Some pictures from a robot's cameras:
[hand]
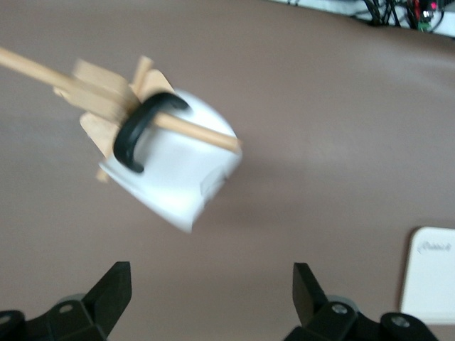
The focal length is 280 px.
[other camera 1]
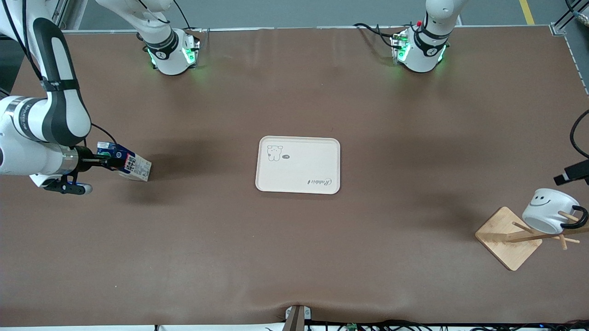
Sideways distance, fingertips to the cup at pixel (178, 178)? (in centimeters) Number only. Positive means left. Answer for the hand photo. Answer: 3.0
